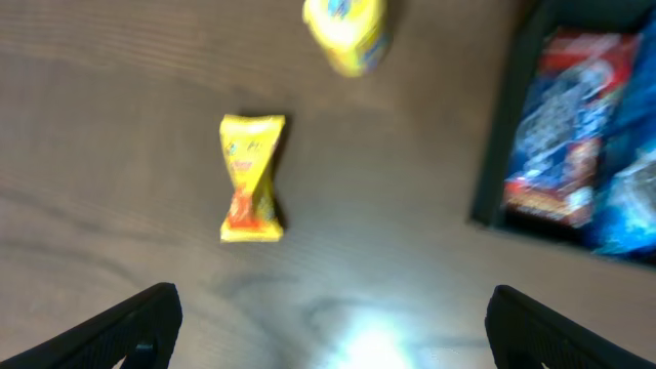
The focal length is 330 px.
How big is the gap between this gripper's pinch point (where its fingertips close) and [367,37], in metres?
0.228

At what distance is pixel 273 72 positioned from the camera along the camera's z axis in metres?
0.356

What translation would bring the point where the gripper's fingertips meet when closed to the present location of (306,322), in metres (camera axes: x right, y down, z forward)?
(-0.024, 0.108, 0.248)

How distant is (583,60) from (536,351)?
255 millimetres

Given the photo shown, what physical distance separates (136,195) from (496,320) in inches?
16.02

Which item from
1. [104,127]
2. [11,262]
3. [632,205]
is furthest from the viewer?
[11,262]

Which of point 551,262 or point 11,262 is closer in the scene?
point 551,262

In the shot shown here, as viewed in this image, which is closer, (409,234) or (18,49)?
(409,234)

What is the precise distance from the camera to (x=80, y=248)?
0.407 metres

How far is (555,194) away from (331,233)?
0.196 metres

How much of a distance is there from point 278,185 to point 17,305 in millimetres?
389

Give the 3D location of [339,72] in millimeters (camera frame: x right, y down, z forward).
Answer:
(9, -115, 341)

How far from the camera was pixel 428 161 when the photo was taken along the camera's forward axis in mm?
320

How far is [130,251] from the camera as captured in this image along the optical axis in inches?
15.37

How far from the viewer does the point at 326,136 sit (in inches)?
13.47

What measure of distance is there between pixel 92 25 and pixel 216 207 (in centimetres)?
28.4

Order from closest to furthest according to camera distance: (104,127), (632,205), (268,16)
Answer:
1. (632,205)
2. (268,16)
3. (104,127)

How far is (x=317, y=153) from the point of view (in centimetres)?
34.4

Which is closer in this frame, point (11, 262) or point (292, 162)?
point (292, 162)

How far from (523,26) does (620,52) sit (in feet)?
0.294

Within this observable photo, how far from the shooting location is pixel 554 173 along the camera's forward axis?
247 mm

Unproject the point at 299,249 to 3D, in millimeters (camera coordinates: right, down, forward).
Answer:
(-32, 67, 346)

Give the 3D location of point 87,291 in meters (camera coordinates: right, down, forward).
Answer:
(-0.298, 0.131, 0.403)

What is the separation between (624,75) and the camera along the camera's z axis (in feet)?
0.779

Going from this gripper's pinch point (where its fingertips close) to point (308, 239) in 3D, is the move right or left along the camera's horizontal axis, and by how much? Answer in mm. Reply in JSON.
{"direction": "left", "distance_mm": 23}

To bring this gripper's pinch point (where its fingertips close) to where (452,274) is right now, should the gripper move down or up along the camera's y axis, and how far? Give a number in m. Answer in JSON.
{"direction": "down", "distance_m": 0.051}

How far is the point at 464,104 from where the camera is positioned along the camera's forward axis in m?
0.314
